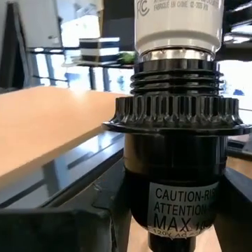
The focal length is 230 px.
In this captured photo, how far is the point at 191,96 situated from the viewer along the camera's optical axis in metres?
0.07

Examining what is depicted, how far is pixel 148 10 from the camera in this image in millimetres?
79

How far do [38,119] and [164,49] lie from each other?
0.76 meters

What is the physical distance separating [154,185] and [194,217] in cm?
1.8

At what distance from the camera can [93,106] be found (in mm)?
888

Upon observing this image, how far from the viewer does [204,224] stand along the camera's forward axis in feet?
0.26

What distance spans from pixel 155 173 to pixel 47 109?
87.2 cm

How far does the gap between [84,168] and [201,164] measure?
0.54 meters

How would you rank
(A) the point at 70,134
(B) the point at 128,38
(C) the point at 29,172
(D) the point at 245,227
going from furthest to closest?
(B) the point at 128,38, (A) the point at 70,134, (C) the point at 29,172, (D) the point at 245,227

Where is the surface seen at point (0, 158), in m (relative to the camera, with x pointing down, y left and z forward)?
(0.074, 0.283, 0.534)

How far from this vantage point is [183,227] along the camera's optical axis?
77 millimetres

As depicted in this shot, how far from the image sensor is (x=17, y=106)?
3.091 feet

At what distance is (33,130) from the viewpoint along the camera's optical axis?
0.69 meters

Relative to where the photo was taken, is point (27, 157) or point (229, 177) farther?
point (27, 157)

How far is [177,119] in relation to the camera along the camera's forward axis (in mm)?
71

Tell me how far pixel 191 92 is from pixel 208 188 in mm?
34

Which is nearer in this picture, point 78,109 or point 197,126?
point 197,126

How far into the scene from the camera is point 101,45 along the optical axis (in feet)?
8.18

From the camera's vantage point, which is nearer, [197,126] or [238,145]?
[197,126]

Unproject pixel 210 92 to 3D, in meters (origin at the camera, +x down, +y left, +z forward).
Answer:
(-0.012, -0.029, 0.077)

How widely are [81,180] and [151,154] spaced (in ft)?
1.56

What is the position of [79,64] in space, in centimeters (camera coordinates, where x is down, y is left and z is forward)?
(-73.1, 55.0, 276.8)

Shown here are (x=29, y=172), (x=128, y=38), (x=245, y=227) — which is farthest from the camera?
(x=128, y=38)
